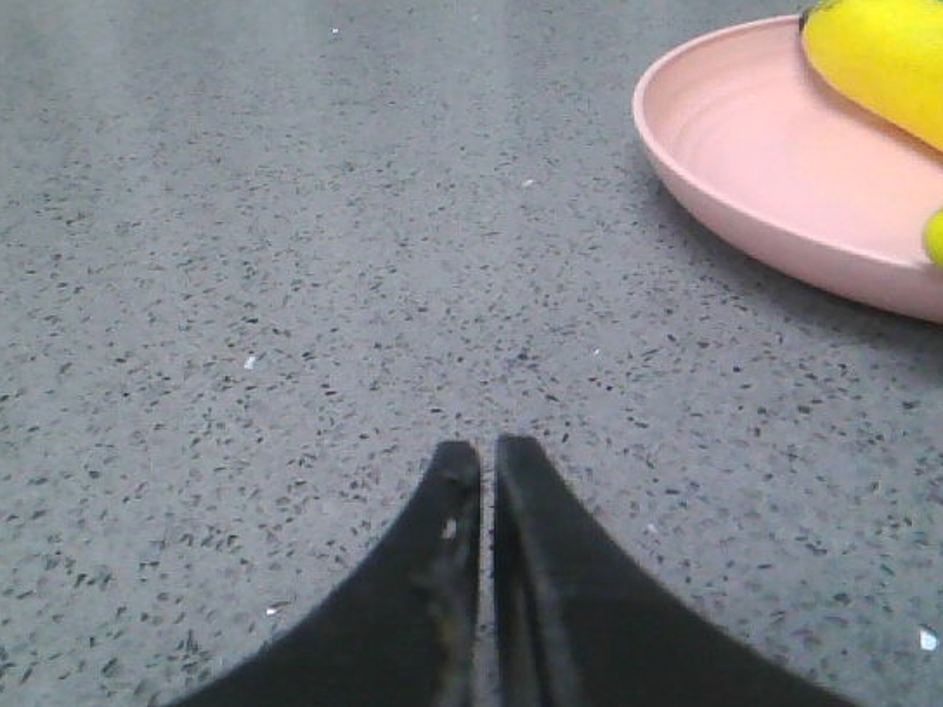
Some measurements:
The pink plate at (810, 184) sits 27.9 cm from the camera.
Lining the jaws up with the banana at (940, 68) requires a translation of 14.4 cm to the right and 4.5 cm up.
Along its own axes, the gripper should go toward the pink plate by 11.0 cm to the right and 0.9 cm up.
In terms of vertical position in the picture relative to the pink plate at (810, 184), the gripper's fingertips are further down.
